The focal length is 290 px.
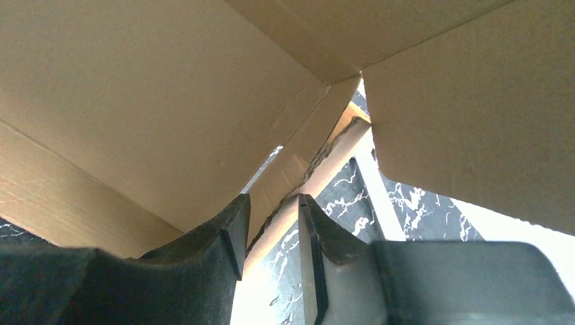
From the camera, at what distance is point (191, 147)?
0.234 meters

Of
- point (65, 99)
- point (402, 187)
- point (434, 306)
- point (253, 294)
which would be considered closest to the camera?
point (434, 306)

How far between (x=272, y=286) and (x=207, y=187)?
0.121 meters

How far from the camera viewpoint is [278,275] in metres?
0.296

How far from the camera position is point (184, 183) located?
0.242 metres

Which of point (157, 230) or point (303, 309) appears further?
point (303, 309)

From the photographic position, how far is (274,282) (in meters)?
0.290

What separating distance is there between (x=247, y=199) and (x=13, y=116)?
214 millimetres

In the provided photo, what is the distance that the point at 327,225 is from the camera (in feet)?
0.323

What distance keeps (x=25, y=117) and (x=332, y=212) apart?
0.325 meters

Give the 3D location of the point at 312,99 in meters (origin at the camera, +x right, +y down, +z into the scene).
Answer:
(0.018, -0.049, 0.219)

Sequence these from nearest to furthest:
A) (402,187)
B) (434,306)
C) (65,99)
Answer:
(434,306), (65,99), (402,187)

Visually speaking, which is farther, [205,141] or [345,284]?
[205,141]

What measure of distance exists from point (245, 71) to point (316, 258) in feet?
0.583

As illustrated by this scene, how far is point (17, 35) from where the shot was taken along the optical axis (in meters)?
0.206

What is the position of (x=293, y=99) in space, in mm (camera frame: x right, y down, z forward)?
(4, -49, 221)

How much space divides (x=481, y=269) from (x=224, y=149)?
218mm

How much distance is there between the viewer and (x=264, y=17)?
0.196 m

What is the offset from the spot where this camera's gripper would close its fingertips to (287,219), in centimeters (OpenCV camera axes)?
(0.7, 1.1, 0.8)

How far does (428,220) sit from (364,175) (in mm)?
165

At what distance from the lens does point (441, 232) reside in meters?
0.521

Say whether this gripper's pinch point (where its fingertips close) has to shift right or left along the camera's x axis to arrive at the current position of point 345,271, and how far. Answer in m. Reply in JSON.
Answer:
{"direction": "right", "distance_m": 0.017}

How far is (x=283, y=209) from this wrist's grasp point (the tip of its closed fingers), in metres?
0.010

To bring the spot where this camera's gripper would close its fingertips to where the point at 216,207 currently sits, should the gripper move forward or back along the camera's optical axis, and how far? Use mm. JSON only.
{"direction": "forward", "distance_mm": 98}

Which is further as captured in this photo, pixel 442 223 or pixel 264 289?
pixel 442 223

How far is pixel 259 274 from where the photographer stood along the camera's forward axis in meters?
0.285

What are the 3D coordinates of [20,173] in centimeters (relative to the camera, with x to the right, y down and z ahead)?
(-19.4, 0.6, 21.1)
